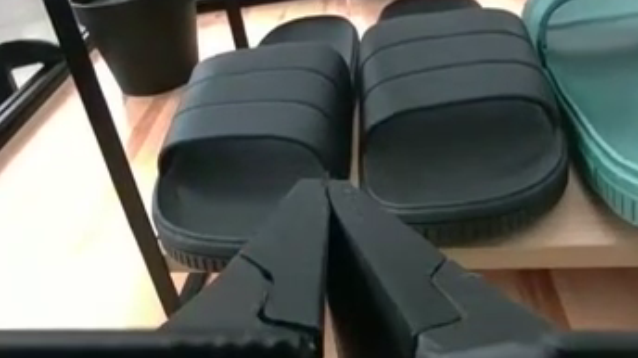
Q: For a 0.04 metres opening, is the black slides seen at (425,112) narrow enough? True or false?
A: false
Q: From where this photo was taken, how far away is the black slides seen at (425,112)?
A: 282 millimetres
